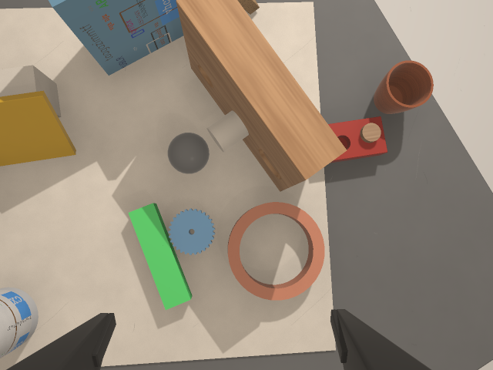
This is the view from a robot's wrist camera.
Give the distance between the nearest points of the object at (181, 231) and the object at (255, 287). Approximately 16 millimetres
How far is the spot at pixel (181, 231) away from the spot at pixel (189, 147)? Approximately 87 millimetres
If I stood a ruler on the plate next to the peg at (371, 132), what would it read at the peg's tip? Approximately 8 millimetres
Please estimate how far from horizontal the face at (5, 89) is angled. Approximately 0°
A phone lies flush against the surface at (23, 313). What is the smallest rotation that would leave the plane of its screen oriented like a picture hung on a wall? Approximately 0°
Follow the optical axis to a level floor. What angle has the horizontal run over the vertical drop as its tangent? Approximately 5°
